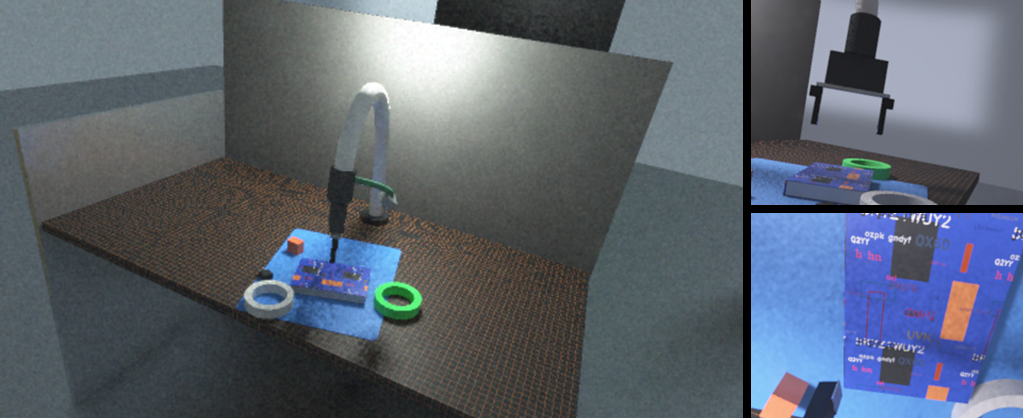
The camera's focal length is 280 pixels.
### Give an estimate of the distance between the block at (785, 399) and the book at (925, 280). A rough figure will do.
About 0.17 metres.

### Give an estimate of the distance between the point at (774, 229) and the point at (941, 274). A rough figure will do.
About 0.13 metres.

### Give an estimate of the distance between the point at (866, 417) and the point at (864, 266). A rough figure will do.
About 0.18 metres.

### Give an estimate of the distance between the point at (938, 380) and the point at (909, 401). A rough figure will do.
About 0.06 metres.

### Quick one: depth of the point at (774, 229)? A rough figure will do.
About 0.23 metres from the camera.

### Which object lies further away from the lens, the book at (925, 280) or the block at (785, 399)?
That would be the block.

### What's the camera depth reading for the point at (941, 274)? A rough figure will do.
It's 0.20 metres away.

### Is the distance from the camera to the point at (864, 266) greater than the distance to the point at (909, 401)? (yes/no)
no

